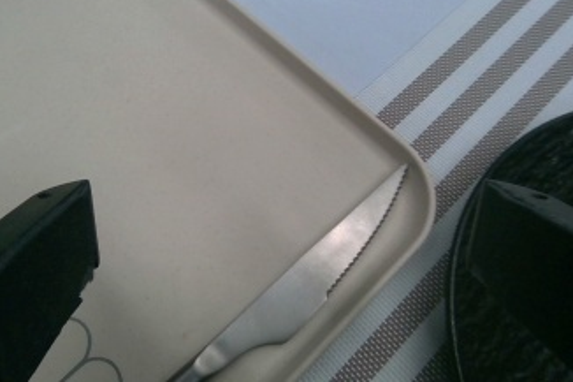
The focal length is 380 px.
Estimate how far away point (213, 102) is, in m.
0.203
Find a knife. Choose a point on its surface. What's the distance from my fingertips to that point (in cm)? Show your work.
Where the fingertips would meet: at (275, 192), depth ≈ 11.2 cm
Knife: at (280, 310), depth ≈ 16.3 cm
Forward = object depth − fingertip depth = 16.3 − 11.2 = 5.1 cm
Right of the fingertips ≈ 0.6 cm
Down from the fingertips ≈ 5.3 cm
Total distance = √(forward² + right² + down²) = √(5.1² + 0.6² + 5.3²) = 7.4 cm
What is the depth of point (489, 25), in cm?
21.7
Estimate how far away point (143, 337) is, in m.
0.162
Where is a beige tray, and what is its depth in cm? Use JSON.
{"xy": [102, 78], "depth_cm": 21.1}
